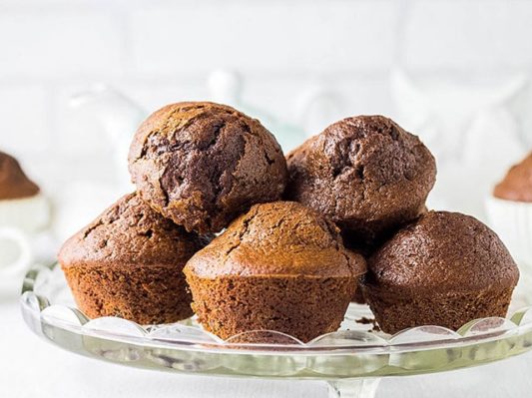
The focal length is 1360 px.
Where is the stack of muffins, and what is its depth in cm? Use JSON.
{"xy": [282, 233], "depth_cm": 56.8}
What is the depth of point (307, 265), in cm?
55.6
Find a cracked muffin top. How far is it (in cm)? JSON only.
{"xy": [277, 245], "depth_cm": 56.4}
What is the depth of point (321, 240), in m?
0.569
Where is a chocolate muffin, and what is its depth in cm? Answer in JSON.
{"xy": [273, 273], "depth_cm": 55.2}
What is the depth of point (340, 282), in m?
0.564
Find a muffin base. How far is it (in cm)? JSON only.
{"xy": [270, 303], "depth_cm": 55.9}
